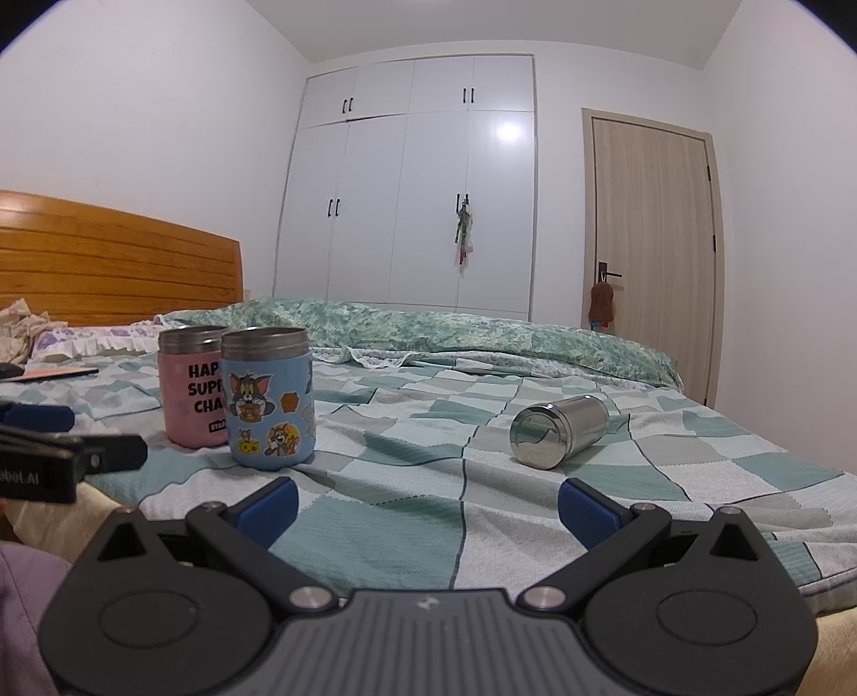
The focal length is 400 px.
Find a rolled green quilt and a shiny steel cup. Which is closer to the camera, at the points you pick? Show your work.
Rolled green quilt: pixel (456, 331), depth ≈ 117.7 cm
Shiny steel cup: pixel (557, 431), depth ≈ 35.6 cm
Depths: 35.6 < 117.7
Closer: shiny steel cup
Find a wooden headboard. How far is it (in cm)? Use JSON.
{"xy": [107, 256], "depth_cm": 119.7}
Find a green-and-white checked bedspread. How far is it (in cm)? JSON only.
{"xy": [429, 429], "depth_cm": 47.9}
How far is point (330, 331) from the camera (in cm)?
132.2
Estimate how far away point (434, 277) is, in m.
2.342
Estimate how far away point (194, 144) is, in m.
1.591
